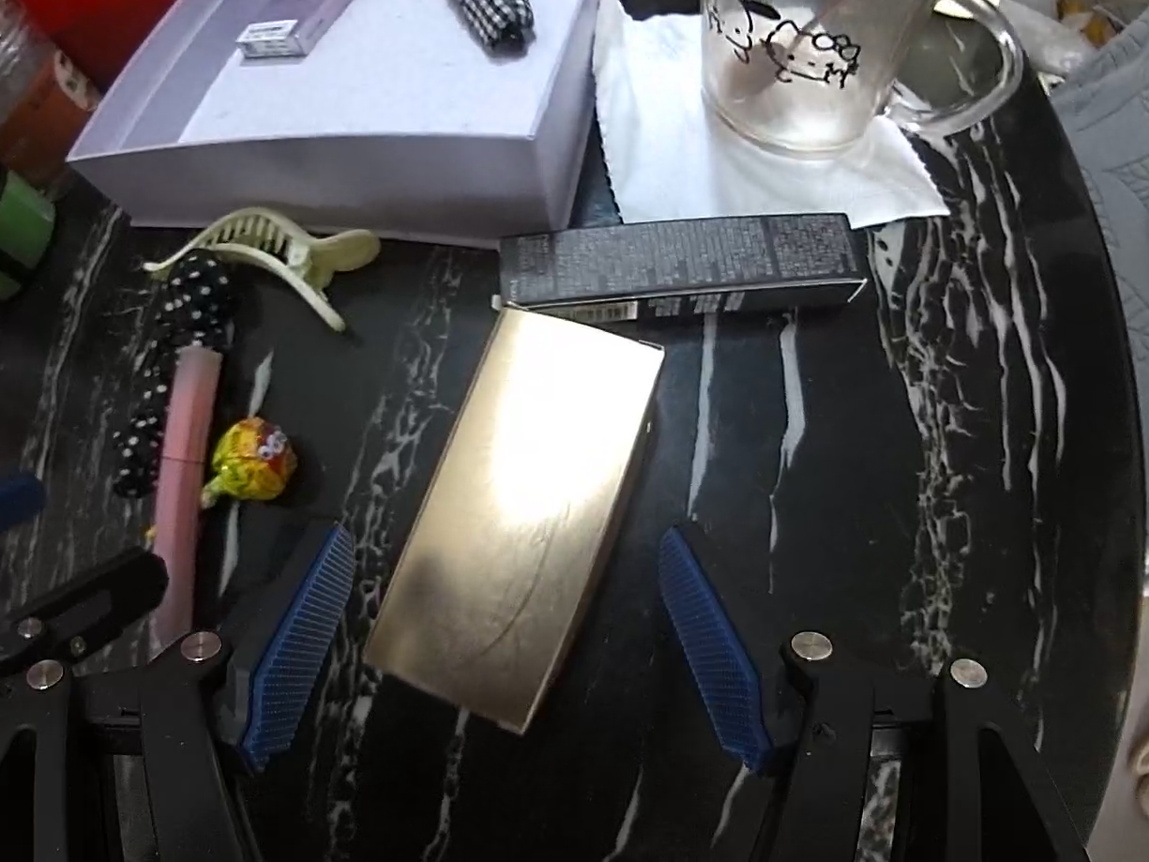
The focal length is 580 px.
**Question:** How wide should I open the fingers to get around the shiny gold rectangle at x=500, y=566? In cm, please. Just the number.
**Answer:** 4.4

